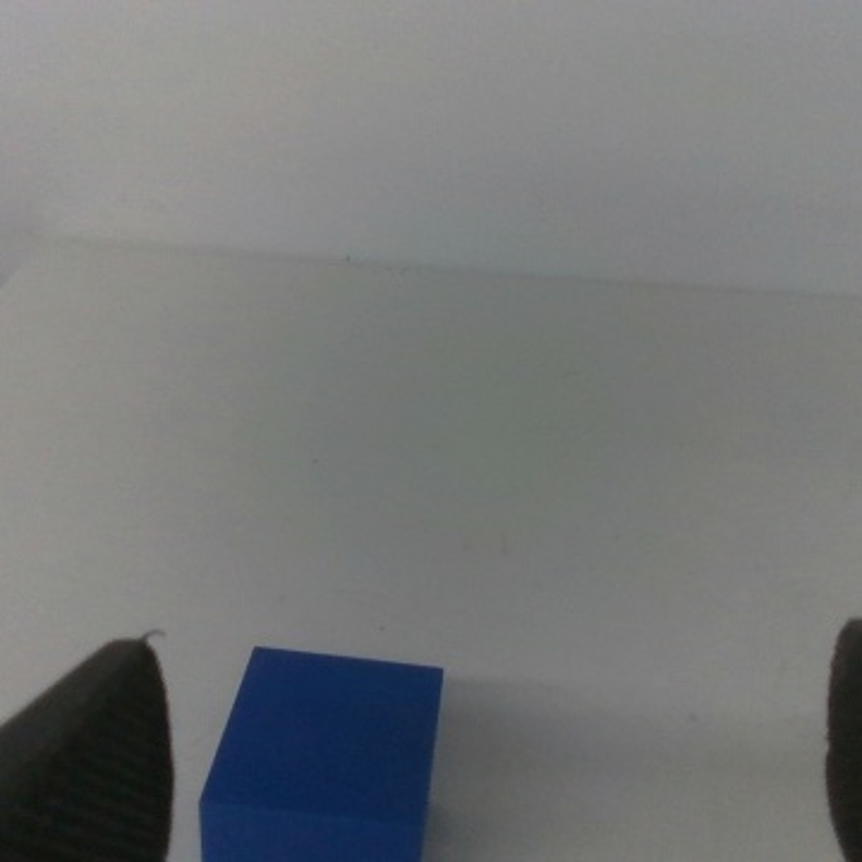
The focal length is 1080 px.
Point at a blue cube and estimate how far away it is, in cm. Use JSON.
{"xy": [322, 755], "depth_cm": 25.7}
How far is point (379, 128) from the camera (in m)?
0.583
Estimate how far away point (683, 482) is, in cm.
45.6
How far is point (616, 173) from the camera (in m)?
0.595
